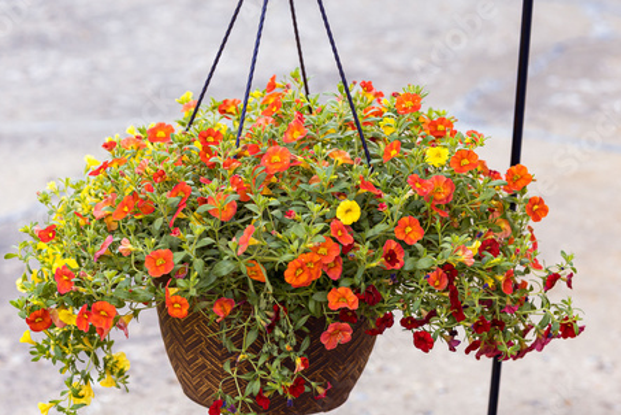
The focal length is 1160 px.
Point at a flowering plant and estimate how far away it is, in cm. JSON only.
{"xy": [289, 243], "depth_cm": 121.2}
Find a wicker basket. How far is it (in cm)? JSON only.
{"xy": [212, 356], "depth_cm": 130.6}
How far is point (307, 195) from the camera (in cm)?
125.9
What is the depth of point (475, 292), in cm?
128.0
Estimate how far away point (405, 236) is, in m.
1.23
